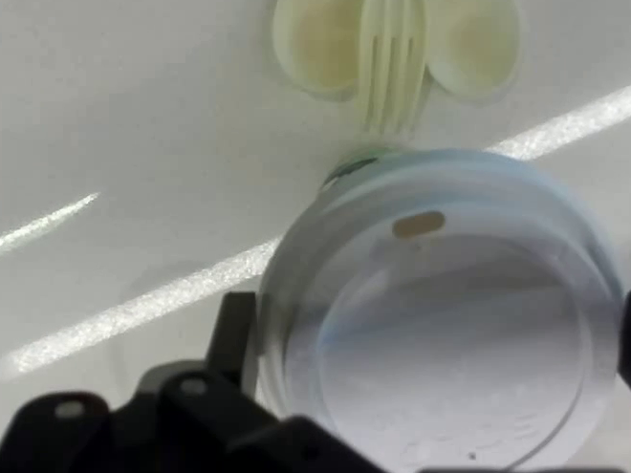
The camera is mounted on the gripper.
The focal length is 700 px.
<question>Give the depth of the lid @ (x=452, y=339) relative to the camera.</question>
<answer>about 15.2 centimetres</answer>
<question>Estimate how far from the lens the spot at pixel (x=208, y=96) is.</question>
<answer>about 26.2 centimetres</answer>
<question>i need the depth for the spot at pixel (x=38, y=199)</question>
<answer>about 27.3 centimetres</answer>
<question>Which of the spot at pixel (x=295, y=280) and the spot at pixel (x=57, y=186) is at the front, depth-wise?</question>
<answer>the spot at pixel (x=295, y=280)</answer>
